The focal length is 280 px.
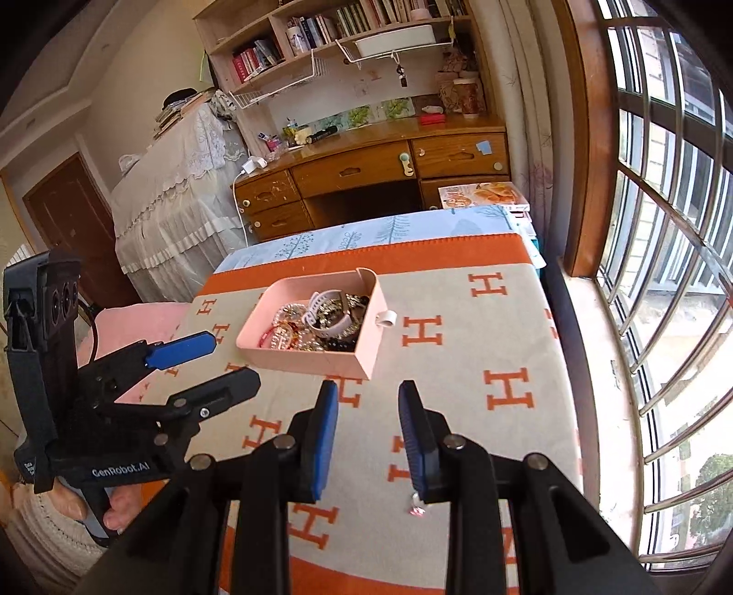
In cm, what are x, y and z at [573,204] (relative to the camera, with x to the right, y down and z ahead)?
(60.7, -32.7, 61.2)

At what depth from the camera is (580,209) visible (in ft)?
1.910

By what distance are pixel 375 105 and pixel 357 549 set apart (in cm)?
162.5

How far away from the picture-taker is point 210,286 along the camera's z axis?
1.900ft

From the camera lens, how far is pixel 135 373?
0.145 metres

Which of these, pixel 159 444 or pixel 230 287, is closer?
pixel 159 444

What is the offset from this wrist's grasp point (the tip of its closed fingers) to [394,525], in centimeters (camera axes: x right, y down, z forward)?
(2.2, 14.1, 5.8)

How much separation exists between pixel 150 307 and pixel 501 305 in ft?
4.273

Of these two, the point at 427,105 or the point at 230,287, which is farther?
the point at 427,105

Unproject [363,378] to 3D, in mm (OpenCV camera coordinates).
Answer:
(-4, 68, 298)

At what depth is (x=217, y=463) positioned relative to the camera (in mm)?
66

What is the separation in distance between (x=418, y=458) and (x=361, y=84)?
1.589 m

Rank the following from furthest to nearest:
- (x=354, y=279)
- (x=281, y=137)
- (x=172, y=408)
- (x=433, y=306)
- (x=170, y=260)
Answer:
(x=170, y=260), (x=281, y=137), (x=354, y=279), (x=433, y=306), (x=172, y=408)

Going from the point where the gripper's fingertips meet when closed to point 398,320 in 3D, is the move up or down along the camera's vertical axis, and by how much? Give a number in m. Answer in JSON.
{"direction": "up", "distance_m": 0.030}

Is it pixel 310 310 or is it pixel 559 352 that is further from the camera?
pixel 310 310

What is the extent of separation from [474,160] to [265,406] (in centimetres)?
95.4

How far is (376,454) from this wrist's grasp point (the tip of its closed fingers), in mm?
144

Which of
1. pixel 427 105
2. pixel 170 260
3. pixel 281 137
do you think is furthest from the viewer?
pixel 170 260

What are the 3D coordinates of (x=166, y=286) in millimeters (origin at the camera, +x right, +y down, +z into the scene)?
(-1434, -207, 1611)

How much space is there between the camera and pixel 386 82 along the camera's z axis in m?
1.043

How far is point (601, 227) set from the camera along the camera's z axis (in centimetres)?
57.1

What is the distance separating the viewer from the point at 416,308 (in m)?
0.349

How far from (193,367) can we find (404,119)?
1304 mm

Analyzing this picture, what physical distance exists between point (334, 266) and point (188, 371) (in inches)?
12.33

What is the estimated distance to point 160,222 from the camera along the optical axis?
126.3 cm

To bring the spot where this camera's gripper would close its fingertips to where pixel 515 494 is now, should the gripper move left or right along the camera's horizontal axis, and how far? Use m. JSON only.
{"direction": "right", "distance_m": 0.043}

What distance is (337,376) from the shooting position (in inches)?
12.31
